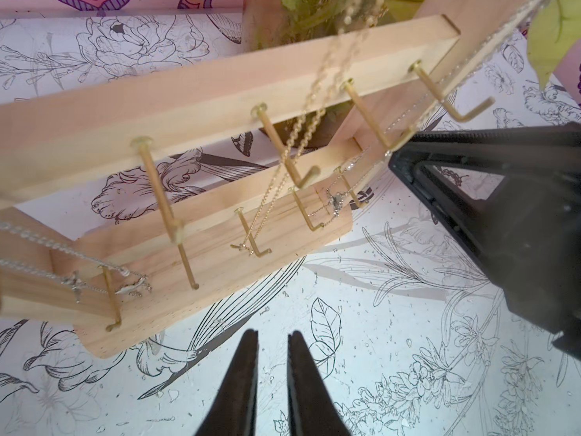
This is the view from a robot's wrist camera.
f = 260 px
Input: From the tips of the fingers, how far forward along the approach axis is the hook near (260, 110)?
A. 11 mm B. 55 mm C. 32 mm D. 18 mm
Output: C.
